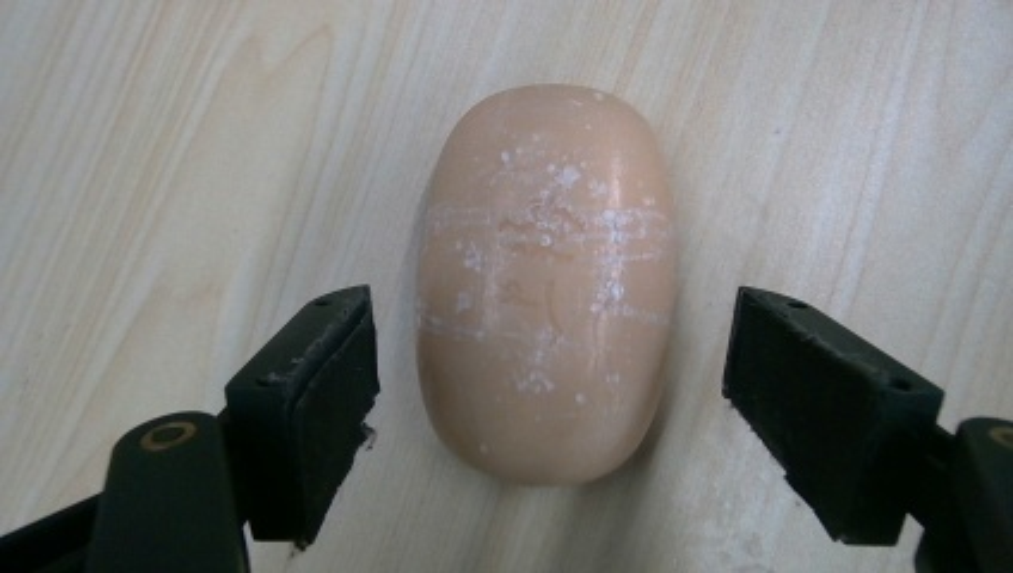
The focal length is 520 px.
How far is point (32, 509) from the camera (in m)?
0.149
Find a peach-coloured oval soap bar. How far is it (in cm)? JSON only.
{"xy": [543, 280], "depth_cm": 10.9}
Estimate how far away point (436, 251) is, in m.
0.116
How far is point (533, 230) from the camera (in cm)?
11.0
